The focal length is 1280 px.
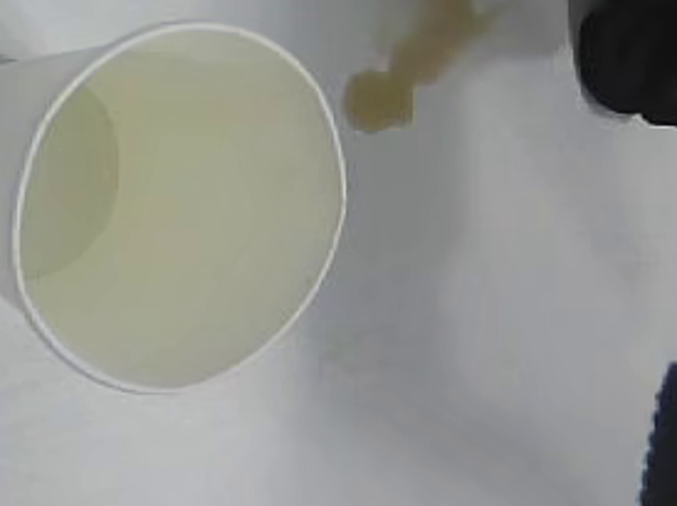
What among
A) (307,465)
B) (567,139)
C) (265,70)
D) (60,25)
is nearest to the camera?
(265,70)

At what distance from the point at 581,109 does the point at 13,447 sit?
213 millimetres

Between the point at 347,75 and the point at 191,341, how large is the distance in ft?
0.444

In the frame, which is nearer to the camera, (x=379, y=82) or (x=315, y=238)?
(x=315, y=238)

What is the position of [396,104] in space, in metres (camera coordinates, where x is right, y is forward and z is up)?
(0.017, 0.366, 0.042)

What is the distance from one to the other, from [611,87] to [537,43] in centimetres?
2.9

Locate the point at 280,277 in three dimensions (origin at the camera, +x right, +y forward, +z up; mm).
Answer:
(-11, 243, -5)

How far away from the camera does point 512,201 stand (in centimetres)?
40.0

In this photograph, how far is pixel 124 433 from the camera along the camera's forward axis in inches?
12.60

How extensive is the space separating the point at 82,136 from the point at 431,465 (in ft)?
0.506

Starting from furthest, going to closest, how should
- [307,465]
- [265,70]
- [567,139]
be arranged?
[567,139], [307,465], [265,70]

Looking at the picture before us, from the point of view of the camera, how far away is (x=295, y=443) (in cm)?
35.6

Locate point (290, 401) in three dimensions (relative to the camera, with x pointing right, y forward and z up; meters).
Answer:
(-0.013, 0.353, -0.040)

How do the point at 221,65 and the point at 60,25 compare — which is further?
the point at 60,25

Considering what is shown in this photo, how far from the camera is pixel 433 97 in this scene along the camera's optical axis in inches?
14.74

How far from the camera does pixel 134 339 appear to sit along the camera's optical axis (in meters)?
0.242

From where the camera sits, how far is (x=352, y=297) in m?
0.363

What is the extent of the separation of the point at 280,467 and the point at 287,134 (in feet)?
0.443

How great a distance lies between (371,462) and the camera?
375 millimetres

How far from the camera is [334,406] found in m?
0.363

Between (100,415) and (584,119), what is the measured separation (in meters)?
0.190

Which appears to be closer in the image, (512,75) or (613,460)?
(512,75)

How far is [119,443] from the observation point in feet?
1.047
